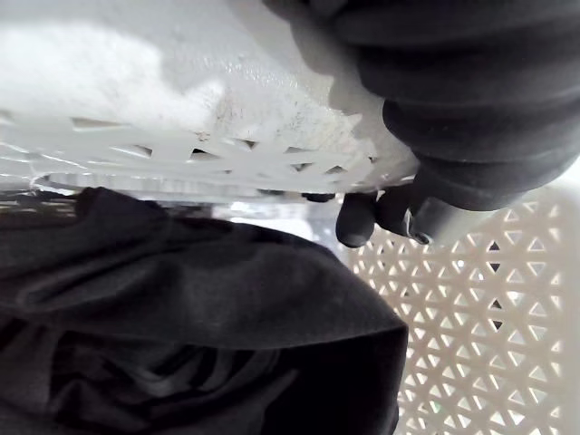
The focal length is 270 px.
nearer the camera? the surface at <414, 267> or the surface at <340, 108>

The surface at <340, 108>.

Can you tell if the surface at <70, 40> is closer to the camera than the surface at <352, 161>? Answer yes or no.

Yes.

Has the surface at <511, 328> got more than 30 centimetres of space between it and the camera? Answer yes or no.

No.

How far back from the lens is the surface at <333, 115>? Round it.

About 6 centimetres.

Roughly how far is the surface at <352, 161> from the surface at <70, 40> in the actual scene? Round it.

About 7 centimetres.

